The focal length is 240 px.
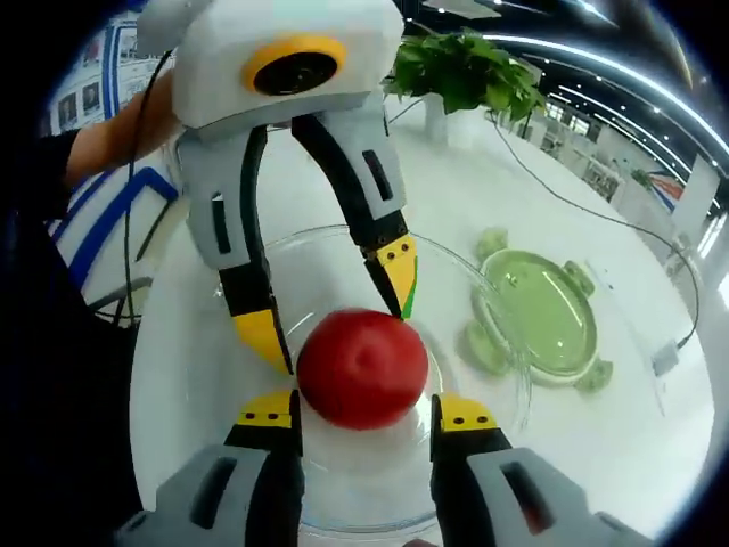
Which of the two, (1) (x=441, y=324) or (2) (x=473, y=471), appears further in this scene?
(1) (x=441, y=324)

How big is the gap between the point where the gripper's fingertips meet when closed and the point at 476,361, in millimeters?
77

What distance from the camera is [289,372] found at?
0.12 meters

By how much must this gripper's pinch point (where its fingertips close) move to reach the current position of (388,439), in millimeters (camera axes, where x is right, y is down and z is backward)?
(-4, 45, -1)

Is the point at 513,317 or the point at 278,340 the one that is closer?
the point at 278,340

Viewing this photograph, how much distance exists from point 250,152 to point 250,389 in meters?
0.15

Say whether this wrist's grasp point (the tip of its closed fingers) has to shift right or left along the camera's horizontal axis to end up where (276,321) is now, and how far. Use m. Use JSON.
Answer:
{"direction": "left", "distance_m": 0.060}

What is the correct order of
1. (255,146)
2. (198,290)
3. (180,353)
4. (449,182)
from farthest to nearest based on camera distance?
(449,182)
(198,290)
(180,353)
(255,146)

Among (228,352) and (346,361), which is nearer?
(346,361)

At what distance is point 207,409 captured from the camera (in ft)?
0.40

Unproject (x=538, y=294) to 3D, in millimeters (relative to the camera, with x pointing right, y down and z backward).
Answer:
(169, 14, -214)

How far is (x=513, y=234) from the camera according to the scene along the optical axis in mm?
287

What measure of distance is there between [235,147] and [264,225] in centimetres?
19.5

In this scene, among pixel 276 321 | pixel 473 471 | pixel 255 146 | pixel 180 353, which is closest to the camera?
pixel 473 471

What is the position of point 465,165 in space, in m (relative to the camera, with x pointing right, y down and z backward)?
(0.180, -0.236, -0.430)

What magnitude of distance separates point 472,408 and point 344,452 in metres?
0.09

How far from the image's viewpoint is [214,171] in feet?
0.24

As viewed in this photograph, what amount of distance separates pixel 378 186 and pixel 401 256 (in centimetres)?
3.8

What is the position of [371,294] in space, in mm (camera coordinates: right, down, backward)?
(-5, 11, -202)

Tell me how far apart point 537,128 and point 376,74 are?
4862 mm

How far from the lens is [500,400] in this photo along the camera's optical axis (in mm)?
147

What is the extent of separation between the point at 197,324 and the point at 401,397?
179 millimetres

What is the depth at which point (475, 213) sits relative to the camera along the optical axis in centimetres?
30.5

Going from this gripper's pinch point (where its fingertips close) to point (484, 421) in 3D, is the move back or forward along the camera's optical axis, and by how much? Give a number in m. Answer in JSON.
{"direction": "back", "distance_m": 0.055}

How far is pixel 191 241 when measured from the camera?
225 millimetres

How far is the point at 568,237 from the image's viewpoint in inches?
12.24

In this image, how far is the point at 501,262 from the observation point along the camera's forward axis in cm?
23.0
